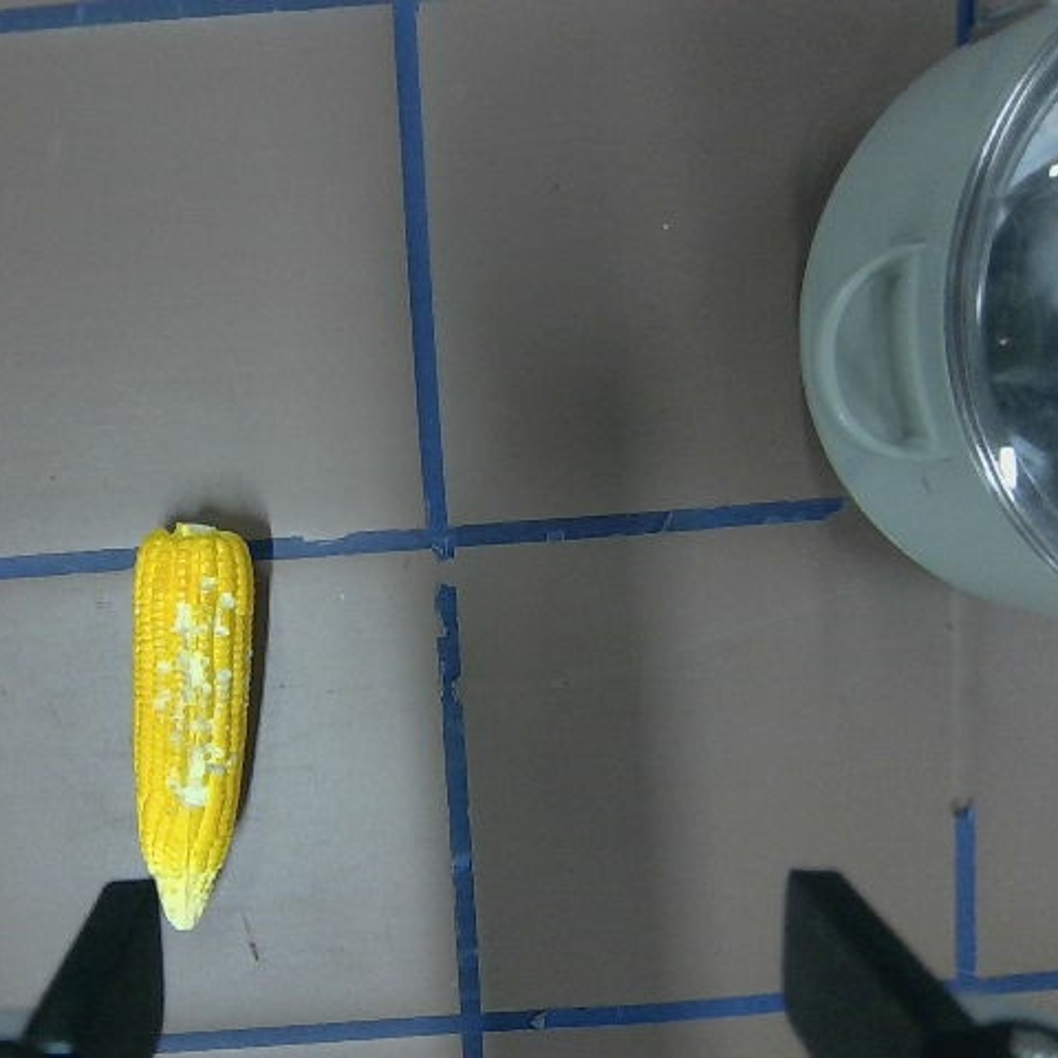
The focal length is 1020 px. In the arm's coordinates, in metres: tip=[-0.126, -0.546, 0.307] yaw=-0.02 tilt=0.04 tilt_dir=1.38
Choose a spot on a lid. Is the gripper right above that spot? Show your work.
Lid: pixel (1019, 285)
Spot straight below the gripper: (413, 609)
Offset right in the image ≈ 0.246 m
Offset up in the image ≈ 0.135 m
Image right, in the arm's axes = (cos(yaw), sin(yaw)) = (cos(-0.02), sin(-0.02)) = (1.000, -0.020)
Image up, in the arm's axes = (-sin(yaw), cos(yaw)) = (0.020, 1.000)
Move = offset right · image right + offset up · image up = 0.246 · (1.000, -0.020) + 0.135 · (0.020, 1.000) = (0.249, 0.130) m
Goal = tip + move = (-0.126, -0.546) + (0.249, 0.130) = (0.123, -0.416) m
Distance to move = √(0.249² + 0.130²) = 0.281 m
Lined up (within 0.02 m)? 0.281 ≥ 0.02, so no
